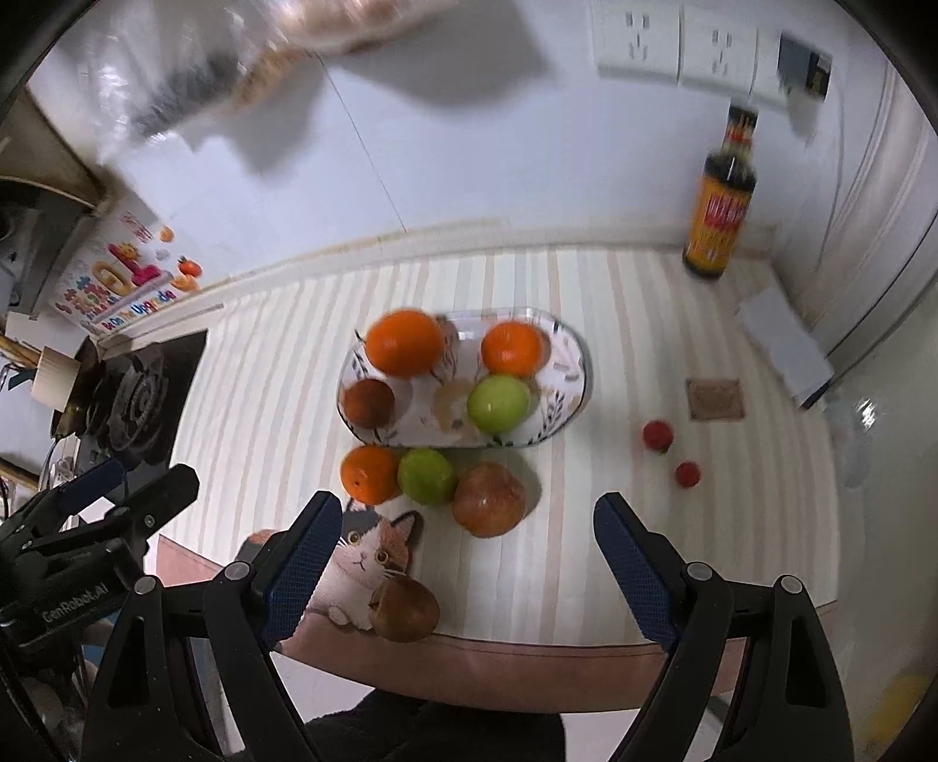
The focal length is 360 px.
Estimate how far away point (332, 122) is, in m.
0.294
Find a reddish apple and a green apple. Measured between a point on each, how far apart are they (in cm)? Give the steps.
Reddish apple: pixel (488, 500), depth ≈ 28.8 cm
Green apple: pixel (499, 403), depth ≈ 32.1 cm
Offset across the image ≈ 7.9 cm
Depth offset = 32.1 - 28.8 = 3.3 cm
Distance = √(offset across the image² + depth offset²) = √(7.9² + 3.3²) = 8.6 cm
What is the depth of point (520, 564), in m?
0.313
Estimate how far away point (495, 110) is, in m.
0.285
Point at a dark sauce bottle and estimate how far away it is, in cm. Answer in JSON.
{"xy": [719, 217], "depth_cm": 29.1}
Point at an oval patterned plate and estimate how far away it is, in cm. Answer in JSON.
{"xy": [572, 376], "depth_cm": 35.4}
